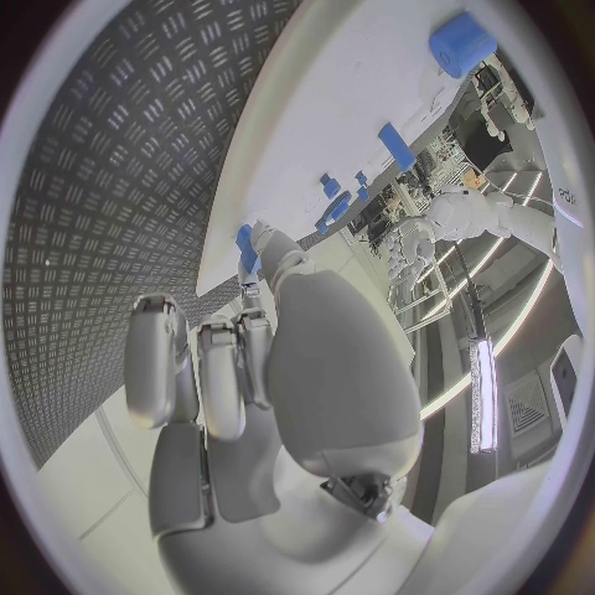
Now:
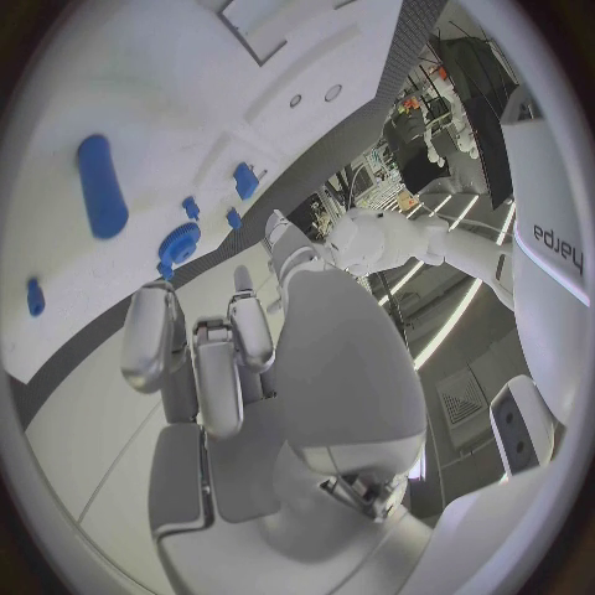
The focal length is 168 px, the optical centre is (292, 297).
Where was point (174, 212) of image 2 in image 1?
[349, 180]
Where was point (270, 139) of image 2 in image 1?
[403, 139]
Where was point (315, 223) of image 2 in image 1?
[385, 210]
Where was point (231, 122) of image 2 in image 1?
[396, 129]
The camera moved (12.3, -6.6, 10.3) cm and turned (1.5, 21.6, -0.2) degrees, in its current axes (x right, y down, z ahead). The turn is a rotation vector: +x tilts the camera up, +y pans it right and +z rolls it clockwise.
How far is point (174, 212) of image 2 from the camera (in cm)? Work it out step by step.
Match in image 1: (349, 180)
Lens distortion: too large to triangulate
Depth by eye ≈ 14.2 cm
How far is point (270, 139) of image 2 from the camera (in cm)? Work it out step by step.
Match in image 1: (403, 139)
Lens distortion: too large to triangulate
Depth by eye ≈ 15.1 cm
